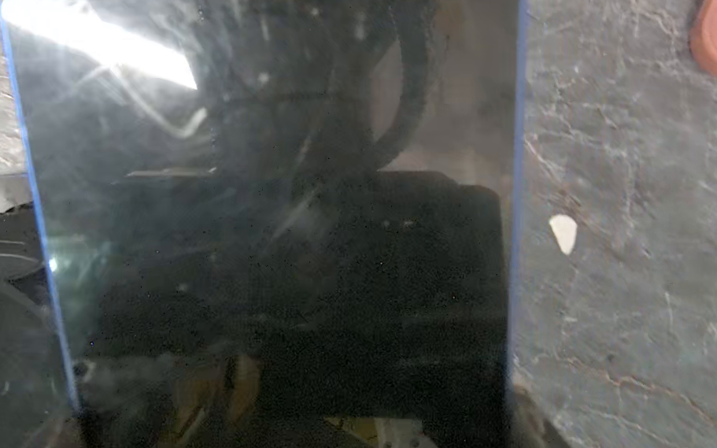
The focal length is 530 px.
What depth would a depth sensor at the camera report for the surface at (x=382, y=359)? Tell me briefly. Depth: 90 mm.
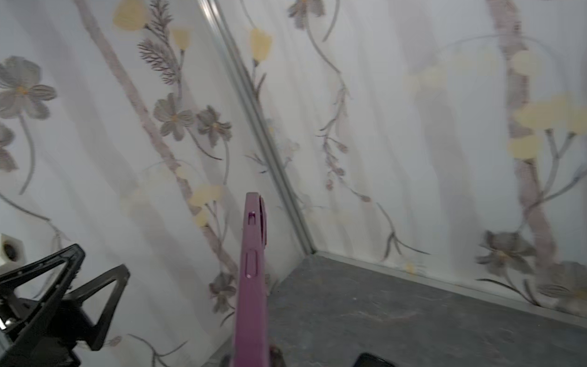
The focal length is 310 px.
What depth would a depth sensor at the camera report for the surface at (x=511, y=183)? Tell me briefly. Depth: 570 mm.
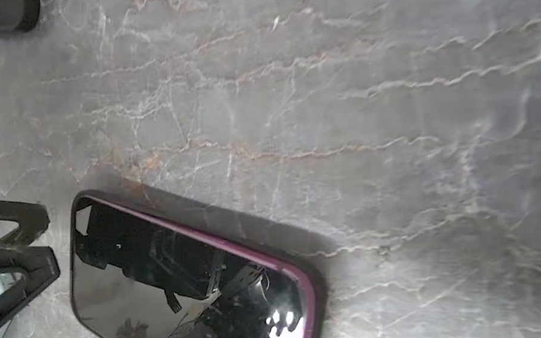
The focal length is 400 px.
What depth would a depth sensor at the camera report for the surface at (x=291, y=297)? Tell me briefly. Depth: 148 mm.
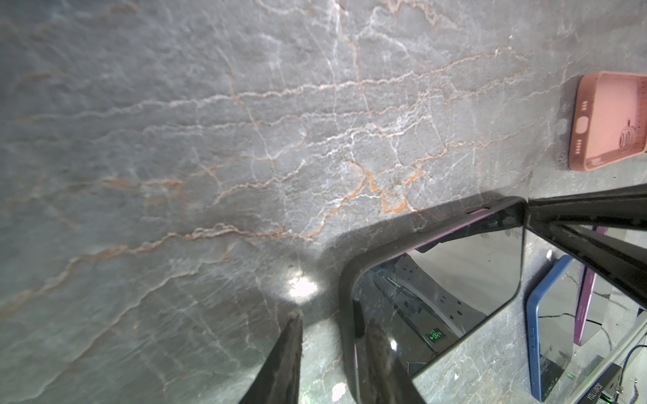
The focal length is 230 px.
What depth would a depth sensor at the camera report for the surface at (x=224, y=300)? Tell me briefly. Depth: 83 mm.
